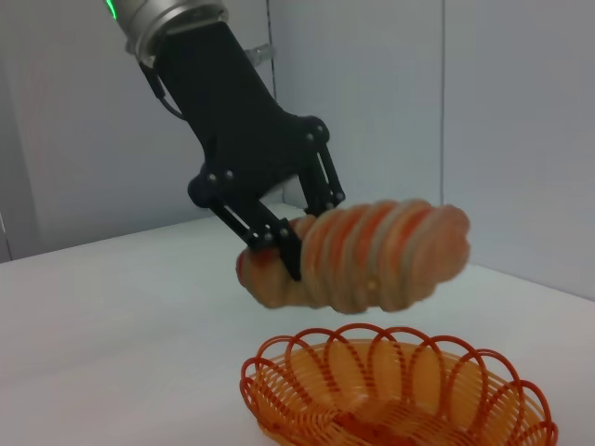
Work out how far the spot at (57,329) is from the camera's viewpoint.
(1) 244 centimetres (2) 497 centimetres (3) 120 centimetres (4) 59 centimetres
(4)
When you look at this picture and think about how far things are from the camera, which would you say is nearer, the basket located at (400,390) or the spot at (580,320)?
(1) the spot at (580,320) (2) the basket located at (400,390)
(2)
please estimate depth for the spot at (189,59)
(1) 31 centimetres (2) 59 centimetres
(1)
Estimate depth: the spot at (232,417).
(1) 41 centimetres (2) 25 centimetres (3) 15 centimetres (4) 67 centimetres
(1)
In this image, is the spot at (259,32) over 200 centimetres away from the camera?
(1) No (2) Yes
(1)
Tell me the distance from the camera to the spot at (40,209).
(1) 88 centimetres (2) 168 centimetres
(1)
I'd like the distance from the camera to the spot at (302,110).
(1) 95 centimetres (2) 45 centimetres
(1)
